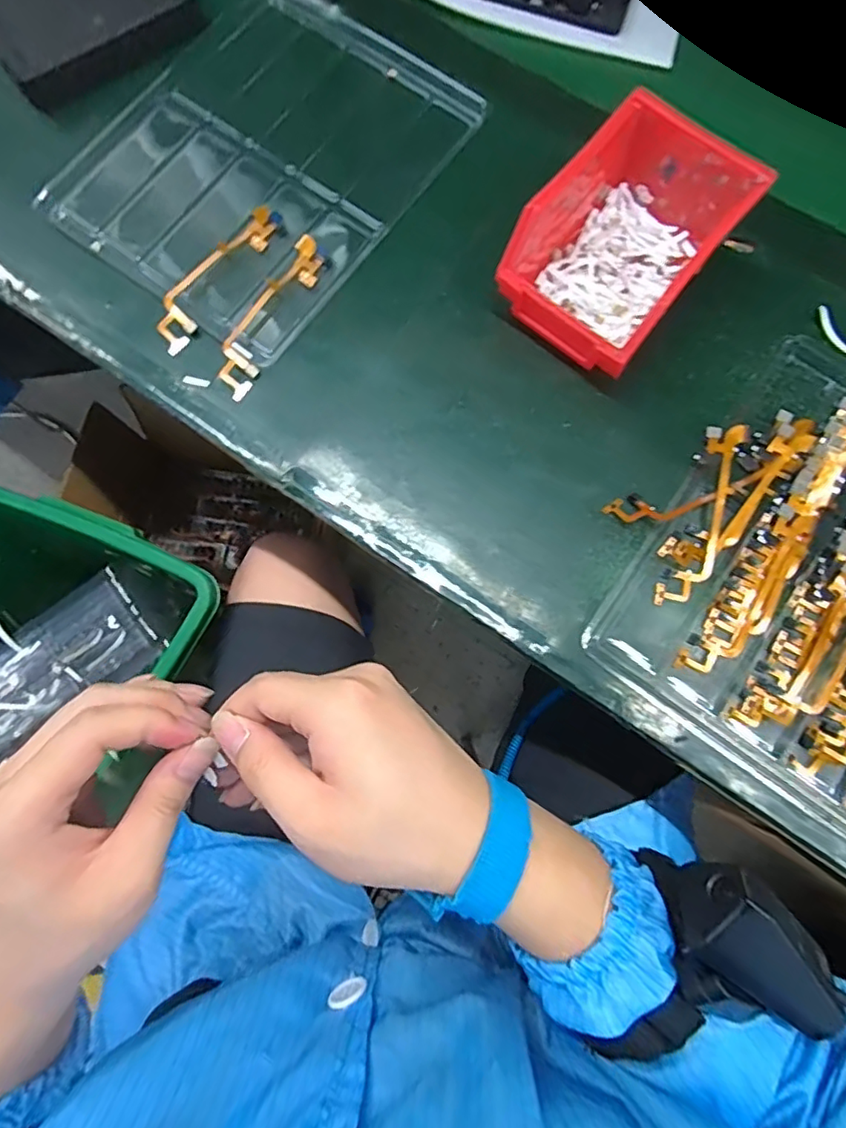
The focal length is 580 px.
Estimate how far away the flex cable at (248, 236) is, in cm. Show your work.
Endpoints: (268, 207), (161, 337)
Physical size ≈ 12.0 cm
Size in the image = √((268 - 161)² + (337 - 207)²) = 168 px
Depth = focal length · physical size / size in the image = 580 · 12.0 / 168 = 41.4 cm
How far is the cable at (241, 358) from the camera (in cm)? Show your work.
Endpoints: (316, 241), (225, 384)
Physical size ≈ 11.9 cm
Size in the image = √((316 - 225)² + (384 - 241)²) = 169 px
Depth = focal length · physical size / size in the image = 580 · 11.9 / 169 = 40.8 cm
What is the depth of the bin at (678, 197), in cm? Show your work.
Endpoints: (704, 129), (538, 337)
Physical size ≈ 17.8 cm
Size in the image = √((704 - 538)² + (337 - 129)²) = 266 px
Depth = focal length · physical size / size in the image = 580 · 17.8 / 266 = 38.8 cm
